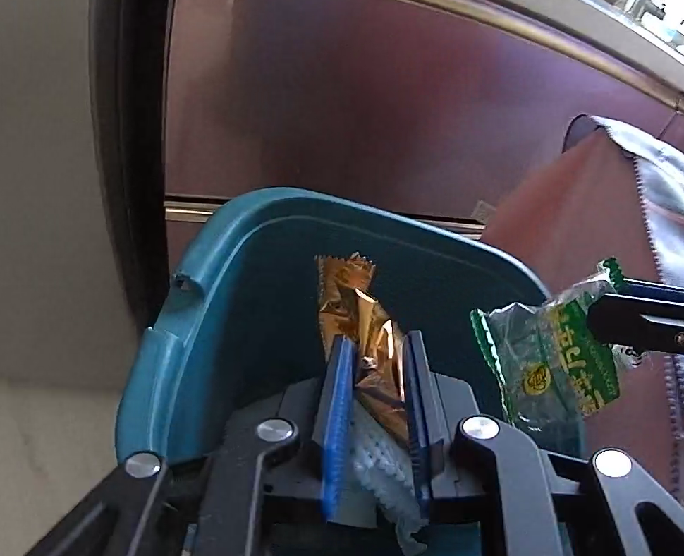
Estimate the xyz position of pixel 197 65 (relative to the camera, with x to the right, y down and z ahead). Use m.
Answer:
(-0.153, -0.213, 0.390)

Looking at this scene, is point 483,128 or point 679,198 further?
point 483,128

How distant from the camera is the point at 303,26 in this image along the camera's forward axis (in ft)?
1.222

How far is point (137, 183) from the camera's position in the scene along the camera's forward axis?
519mm

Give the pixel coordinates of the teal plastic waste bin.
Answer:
(204,344)

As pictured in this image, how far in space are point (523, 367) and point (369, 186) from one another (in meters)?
0.424

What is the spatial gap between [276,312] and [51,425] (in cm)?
67.6

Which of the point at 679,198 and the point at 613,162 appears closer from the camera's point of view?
the point at 679,198

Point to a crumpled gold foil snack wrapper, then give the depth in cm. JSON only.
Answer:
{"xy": [362, 337], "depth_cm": 13.5}

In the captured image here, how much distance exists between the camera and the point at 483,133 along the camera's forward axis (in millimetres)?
513

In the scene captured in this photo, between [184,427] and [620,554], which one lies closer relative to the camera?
[620,554]

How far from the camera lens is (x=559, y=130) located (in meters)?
0.523

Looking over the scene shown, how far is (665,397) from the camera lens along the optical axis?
153 millimetres

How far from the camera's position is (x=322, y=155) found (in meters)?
0.512

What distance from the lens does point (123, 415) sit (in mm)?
144

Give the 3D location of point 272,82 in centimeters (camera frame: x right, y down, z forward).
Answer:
(-7.7, -20.5, 42.2)

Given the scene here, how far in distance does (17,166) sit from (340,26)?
0.358m

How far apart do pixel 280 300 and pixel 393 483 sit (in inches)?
6.65

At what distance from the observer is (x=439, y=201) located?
60.6 centimetres
